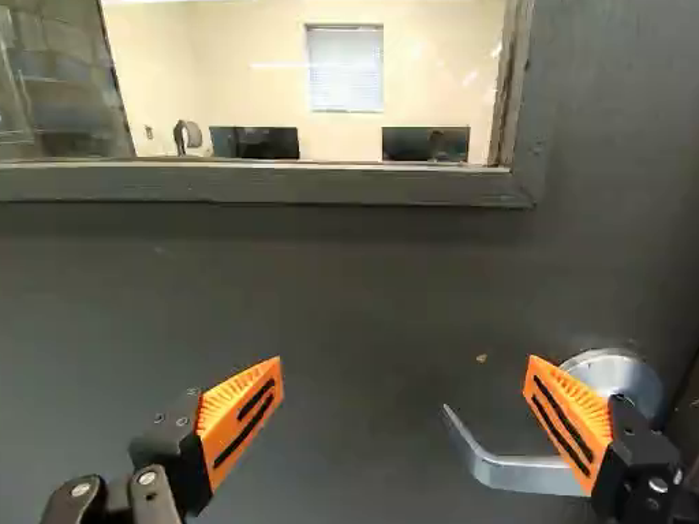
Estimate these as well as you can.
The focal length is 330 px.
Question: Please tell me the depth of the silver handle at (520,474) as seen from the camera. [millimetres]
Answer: Around 172mm.

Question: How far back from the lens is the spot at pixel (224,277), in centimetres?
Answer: Looks like 23.7cm.

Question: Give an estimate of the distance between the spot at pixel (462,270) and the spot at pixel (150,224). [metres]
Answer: Just about 0.205m.

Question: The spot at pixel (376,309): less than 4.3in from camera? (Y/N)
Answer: N.

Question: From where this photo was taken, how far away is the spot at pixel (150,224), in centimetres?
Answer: 23.4cm, roughly.

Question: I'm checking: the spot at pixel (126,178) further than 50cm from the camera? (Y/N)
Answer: N.

